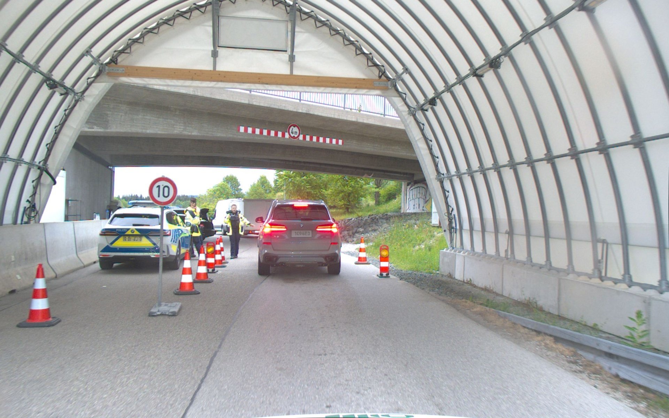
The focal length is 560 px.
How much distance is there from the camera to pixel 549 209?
9737 mm

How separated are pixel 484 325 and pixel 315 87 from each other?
8.36 m

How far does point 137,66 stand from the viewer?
13679 millimetres

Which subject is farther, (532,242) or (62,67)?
(62,67)

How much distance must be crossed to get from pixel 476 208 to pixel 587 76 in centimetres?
579

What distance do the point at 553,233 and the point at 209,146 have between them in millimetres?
23779

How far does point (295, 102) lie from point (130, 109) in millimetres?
7003

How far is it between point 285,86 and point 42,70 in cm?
550

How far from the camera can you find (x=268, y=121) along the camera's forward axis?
1058 inches

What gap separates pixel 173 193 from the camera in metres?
8.31

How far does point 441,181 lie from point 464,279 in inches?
111

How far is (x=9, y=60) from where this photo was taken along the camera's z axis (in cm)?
974

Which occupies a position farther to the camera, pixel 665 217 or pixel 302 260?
pixel 302 260

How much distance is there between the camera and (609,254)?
27.6 feet

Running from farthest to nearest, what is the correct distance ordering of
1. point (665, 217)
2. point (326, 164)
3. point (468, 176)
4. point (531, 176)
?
point (326, 164) > point (468, 176) > point (531, 176) > point (665, 217)

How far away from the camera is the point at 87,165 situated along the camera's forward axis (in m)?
26.5

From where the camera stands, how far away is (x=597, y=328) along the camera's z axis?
7880mm

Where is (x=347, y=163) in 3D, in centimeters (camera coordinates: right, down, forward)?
(47, -259, 3594)

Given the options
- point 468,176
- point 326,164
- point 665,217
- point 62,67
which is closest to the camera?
point 665,217

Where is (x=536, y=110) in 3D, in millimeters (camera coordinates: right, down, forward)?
(3195, -1475, 9159)

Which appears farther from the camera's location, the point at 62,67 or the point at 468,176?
the point at 468,176

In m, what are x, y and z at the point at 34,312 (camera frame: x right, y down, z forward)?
(-3.92, 1.31, 7.22)

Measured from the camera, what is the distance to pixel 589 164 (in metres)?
8.30
